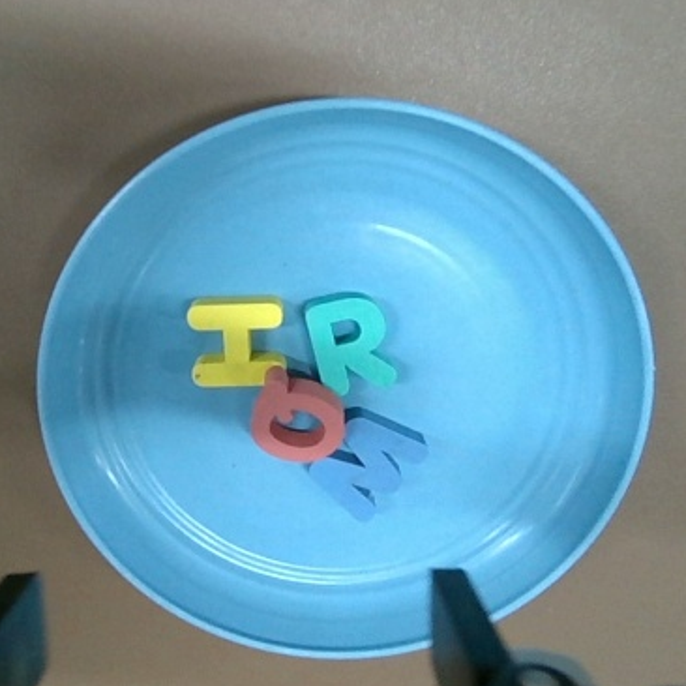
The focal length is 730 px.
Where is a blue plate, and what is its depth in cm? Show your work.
Location: (403, 205)
Edge pixels: (40, 378), (651, 378)
Apparent span = 651 - 40 = 611 px
True span ~ 19.3 cm
Distance from the camera = focal length * true span / apparent span = 730 * 19.3 / 611 = 23.1 cm
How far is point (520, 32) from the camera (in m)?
0.220
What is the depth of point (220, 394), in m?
0.254
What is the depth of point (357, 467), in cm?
25.8
